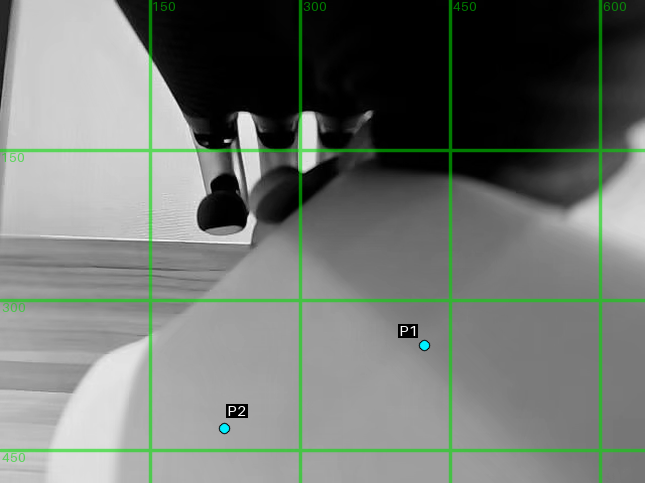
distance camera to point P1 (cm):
6.1
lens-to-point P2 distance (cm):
5.3
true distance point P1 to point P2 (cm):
3.9
